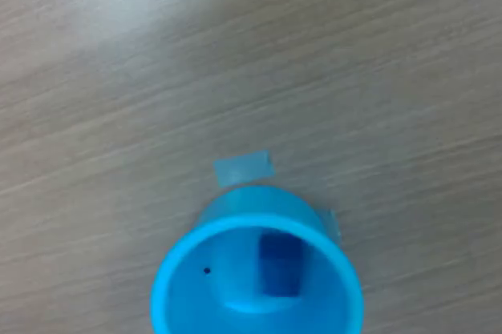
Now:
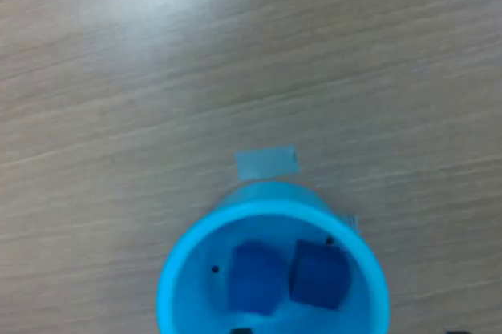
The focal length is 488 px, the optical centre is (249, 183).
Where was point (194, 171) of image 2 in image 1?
[177, 182]
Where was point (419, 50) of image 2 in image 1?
[377, 50]
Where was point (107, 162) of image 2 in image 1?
[94, 181]
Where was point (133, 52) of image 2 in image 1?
[106, 77]
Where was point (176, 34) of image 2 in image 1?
[145, 56]
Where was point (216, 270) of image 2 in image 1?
[207, 271]
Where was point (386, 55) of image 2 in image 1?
[346, 58]
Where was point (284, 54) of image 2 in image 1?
[249, 66]
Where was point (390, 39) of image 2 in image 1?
[348, 42]
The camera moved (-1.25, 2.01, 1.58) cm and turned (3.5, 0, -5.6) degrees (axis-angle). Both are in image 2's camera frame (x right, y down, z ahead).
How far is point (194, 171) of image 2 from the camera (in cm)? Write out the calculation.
Same point in image 1: (177, 182)
Lens distortion: small
Corrected for the turn = (177, 182) rotated by (-3.5, 0, 5.6) degrees = (176, 205)
Shift in y = 205 - 171 = 34 px
Pixels from centre = 205 - 183 = 22 px
Depth = (focal length * move down - pixels from centre * move ahead) / shift = (488 * 2.01 - 22 * 1.58) / 34 = (980.88 - 34.76) / 34 = 946.12 / 34 = 27.8 cm
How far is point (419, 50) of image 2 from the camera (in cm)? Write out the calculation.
Same point in image 1: (377, 50)
Lens distortion: small
Corrected for the turn = (377, 50) rotated by (-3.5, 0, 5.6) degrees = (386, 94)
Shift in y = 94 - 50 = 44 px
Pixels from centre = 94 - 183 = -89 px
Depth = (focal length * move down - pixels from centre * move ahead) / shift = (488 * 2.01 - (-89) * 1.58) / 44 = (980.88 - (-140.62)) / 44 = 1121.5 / 44 = 25.5 cm
